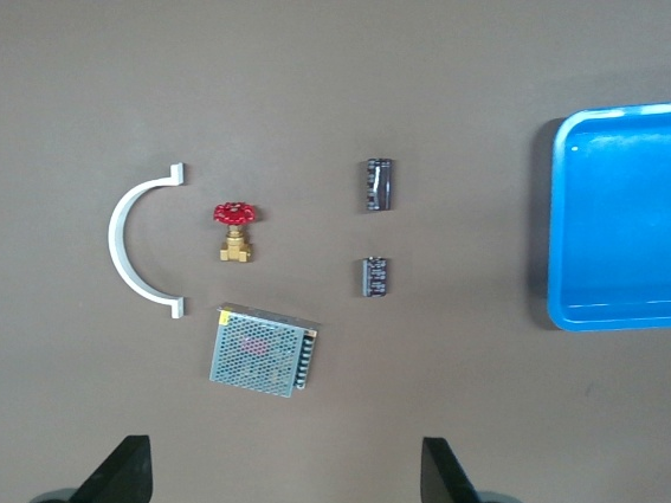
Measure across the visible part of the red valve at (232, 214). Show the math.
Actual span ≈ 4.9 cm
Edges: (214, 214), (255, 214)
Apparent span = 255 - 214 = 41 px
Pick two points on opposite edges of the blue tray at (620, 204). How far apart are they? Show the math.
Actual span ≈ 26.1 cm
Edges: (618, 108), (618, 328)
Apparent span = 328 - 108 = 220 px
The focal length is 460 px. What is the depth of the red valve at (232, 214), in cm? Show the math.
Depth = focal length × actual span / apparent span = 460 × 4.9 / 41 = 55.0 cm
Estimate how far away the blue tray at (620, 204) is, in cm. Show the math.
Depth = focal length × actual span / apparent span = 460 × 26.1 / 220 = 54.6 cm
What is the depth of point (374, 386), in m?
0.636
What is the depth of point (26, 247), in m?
0.621
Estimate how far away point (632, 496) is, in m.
0.651
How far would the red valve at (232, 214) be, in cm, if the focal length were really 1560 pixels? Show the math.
Depth = focal length × actual span / apparent span = 1560 × 4.9 / 41 = 186.4 cm
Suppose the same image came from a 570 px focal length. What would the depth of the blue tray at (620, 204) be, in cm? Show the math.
Depth = focal length × actual span / apparent span = 570 × 26.1 / 220 = 67.6 cm
